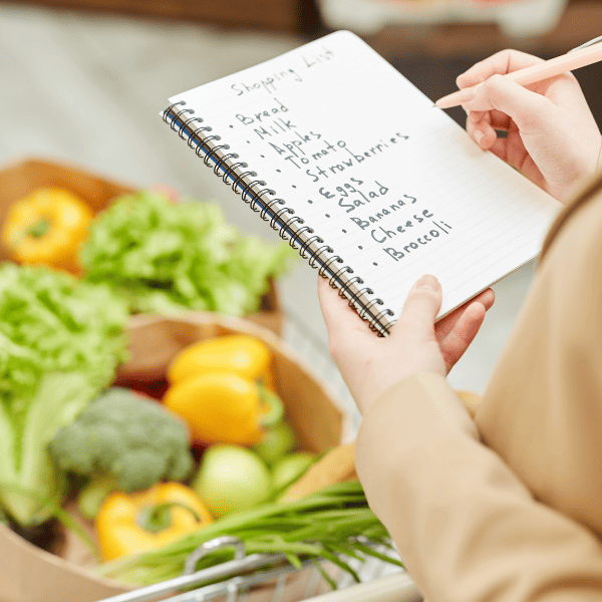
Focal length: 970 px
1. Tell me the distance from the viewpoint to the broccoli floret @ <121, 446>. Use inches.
31.9
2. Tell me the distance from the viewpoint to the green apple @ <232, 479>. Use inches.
32.9
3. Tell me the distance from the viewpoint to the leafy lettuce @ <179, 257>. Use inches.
38.4
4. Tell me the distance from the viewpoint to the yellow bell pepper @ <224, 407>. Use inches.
34.0
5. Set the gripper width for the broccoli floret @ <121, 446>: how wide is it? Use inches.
4.5
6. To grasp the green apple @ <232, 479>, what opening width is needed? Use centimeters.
6.8
